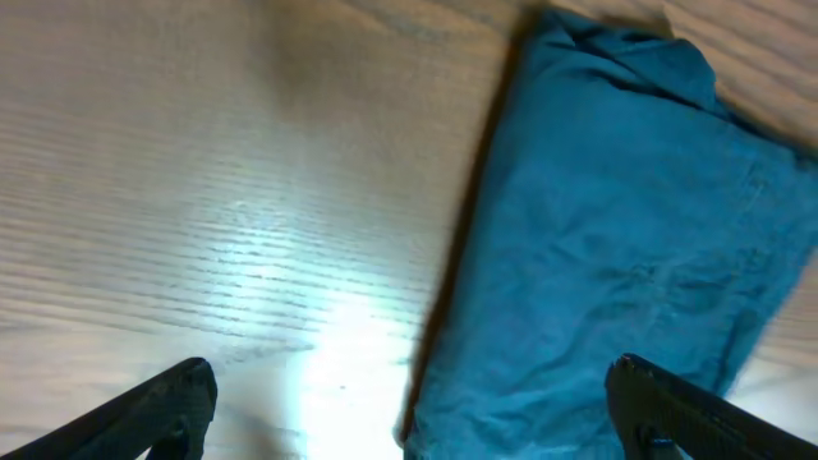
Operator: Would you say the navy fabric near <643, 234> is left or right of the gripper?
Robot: Right
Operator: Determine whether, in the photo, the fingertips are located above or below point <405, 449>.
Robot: Above
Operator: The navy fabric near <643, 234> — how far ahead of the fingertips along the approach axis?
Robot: 14.3 centimetres
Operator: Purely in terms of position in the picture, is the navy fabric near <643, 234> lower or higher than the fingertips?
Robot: Higher
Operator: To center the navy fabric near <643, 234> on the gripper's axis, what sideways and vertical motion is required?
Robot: 13.4 centimetres right, 3.5 centimetres down
